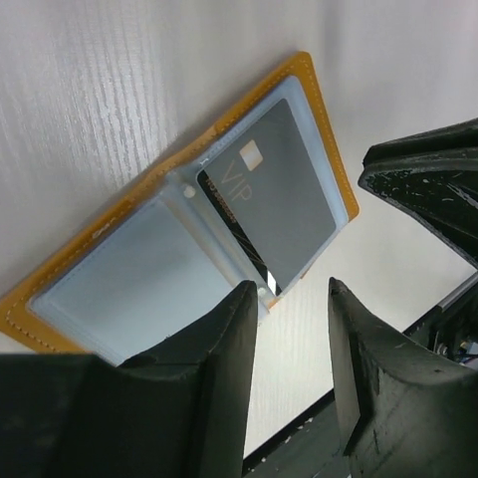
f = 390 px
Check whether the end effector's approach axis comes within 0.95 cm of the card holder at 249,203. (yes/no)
no

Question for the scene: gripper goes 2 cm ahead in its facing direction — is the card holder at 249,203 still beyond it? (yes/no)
yes

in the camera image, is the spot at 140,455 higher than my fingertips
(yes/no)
no

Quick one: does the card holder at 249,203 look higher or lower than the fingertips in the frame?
higher

